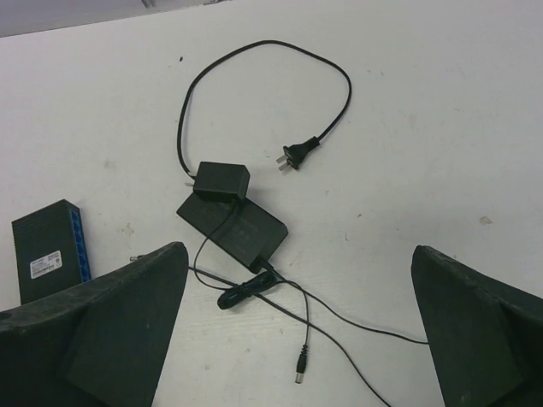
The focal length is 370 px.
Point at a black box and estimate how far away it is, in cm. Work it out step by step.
Pixel: (53, 267)
Opposite edges: (16, 256), (84, 244)
Size in the image = √((84 - 16)² + (256 - 244)²) = 69 px
Actual size ≈ 7.3 cm
Depth = focal length · actual size / size in the image = 370 · 7.3 / 69 = 39.1 cm
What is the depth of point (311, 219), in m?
0.413
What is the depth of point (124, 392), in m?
0.096
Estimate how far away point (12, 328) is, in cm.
6.2
